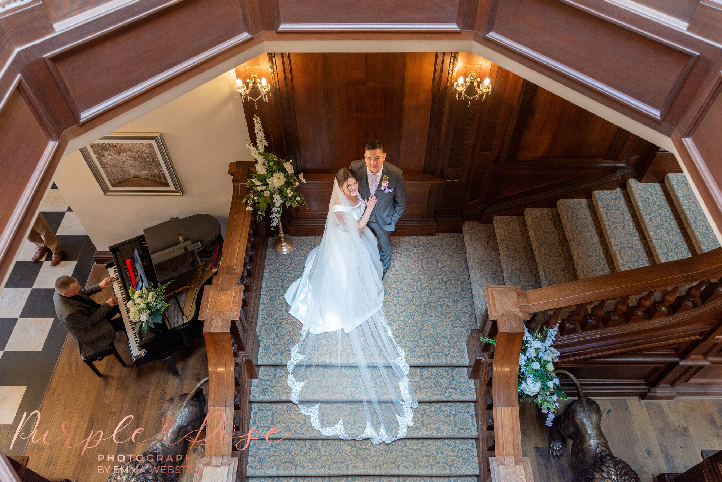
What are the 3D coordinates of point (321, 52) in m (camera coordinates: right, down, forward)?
(-0.33, -1.57, 3.76)

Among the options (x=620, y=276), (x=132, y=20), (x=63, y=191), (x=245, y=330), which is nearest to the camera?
(x=132, y=20)

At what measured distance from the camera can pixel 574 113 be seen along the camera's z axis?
4.84 m

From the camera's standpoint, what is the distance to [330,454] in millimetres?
4371

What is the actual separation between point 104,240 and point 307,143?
3338mm

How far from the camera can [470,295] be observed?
523 cm

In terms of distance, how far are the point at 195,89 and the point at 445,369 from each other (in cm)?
389

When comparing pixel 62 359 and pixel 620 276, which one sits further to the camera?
pixel 62 359

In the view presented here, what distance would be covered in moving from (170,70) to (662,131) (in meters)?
3.00

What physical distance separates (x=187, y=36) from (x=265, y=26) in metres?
0.65

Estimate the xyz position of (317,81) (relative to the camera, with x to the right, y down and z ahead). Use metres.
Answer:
(-0.44, -1.59, 4.51)

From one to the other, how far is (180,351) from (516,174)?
4.78 meters

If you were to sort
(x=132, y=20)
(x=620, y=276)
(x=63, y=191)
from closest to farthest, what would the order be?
(x=132, y=20) < (x=620, y=276) < (x=63, y=191)

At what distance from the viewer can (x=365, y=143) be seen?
498 centimetres

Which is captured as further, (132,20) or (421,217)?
(421,217)

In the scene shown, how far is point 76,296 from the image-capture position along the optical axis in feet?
16.4

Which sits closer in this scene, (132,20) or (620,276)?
(132,20)

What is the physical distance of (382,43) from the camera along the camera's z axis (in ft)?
11.1

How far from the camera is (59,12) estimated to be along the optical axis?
2352 millimetres

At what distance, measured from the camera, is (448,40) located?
3396mm

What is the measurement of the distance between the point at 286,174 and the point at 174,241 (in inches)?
59.8

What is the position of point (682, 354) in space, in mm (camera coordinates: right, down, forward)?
(3465, 1224, 4863)

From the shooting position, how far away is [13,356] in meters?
5.79
